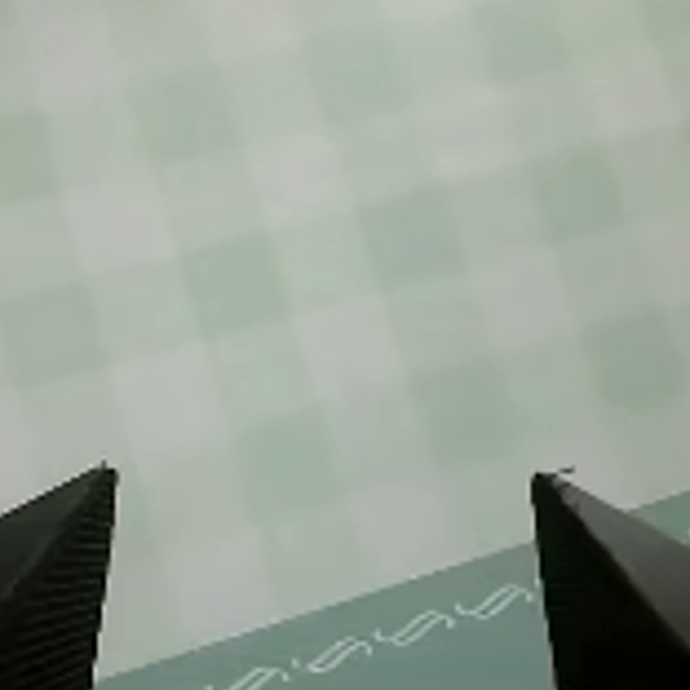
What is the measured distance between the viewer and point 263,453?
0.43 meters

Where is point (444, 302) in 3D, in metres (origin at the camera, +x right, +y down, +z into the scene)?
(0.042, -0.018, 0.453)

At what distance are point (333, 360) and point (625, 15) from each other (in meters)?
0.21

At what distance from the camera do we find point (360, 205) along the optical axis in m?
0.46

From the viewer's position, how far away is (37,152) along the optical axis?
444mm

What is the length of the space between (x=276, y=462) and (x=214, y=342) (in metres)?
0.06

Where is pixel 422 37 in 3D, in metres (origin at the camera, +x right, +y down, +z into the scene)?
(0.035, -0.137, 0.474)

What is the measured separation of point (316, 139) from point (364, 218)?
41 millimetres

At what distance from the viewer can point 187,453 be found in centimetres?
43.0

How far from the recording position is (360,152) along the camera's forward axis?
461 mm

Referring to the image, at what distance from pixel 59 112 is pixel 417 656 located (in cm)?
27.0

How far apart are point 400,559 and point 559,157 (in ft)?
0.62

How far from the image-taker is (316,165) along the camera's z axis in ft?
1.50

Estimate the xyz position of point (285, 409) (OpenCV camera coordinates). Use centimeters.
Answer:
(-2.5, 2.6, 43.7)

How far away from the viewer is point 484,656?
0.43 m

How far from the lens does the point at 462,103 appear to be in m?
0.47

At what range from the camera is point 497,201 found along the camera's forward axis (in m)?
0.46

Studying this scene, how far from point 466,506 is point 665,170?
176 mm
